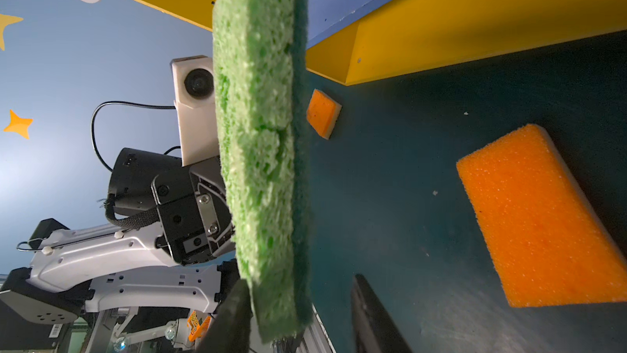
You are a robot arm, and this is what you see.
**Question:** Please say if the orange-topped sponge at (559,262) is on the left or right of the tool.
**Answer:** right

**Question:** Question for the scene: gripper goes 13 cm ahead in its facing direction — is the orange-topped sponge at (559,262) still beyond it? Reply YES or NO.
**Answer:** NO.

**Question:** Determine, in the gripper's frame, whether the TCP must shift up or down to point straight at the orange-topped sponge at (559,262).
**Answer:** Down.

